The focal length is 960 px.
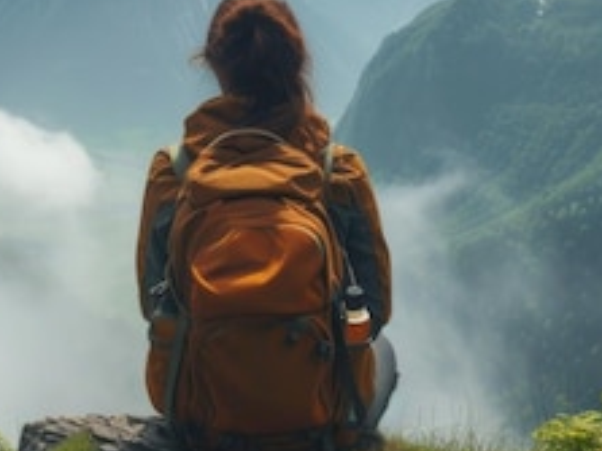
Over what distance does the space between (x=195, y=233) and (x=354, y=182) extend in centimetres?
133

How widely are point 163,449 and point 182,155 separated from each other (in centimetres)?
237

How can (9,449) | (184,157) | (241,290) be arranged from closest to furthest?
(241,290)
(184,157)
(9,449)

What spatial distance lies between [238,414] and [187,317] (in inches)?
29.6

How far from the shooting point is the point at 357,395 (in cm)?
703

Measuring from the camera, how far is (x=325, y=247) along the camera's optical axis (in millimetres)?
6610

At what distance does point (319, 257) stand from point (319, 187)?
0.76m

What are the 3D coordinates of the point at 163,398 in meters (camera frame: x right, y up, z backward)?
(-1.03, -1.28, -7.23)

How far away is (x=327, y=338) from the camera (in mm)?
6596

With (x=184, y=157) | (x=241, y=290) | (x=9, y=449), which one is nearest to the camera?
(x=241, y=290)

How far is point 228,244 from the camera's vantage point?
6.47 meters

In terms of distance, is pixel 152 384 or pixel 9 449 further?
pixel 9 449

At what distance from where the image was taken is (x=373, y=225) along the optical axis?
7529 mm

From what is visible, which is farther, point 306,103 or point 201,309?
point 306,103

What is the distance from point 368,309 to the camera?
24.0 ft

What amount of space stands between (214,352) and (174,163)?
1665mm

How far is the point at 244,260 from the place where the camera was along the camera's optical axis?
6.41 meters

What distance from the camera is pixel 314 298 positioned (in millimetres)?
6437

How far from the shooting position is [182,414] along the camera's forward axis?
698 cm

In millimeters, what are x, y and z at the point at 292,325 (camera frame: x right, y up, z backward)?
(-57, -656, -6415)

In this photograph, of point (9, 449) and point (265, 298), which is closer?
point (265, 298)

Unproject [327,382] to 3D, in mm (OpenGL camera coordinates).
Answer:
(184, -1082, -6769)

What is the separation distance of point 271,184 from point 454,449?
133 inches
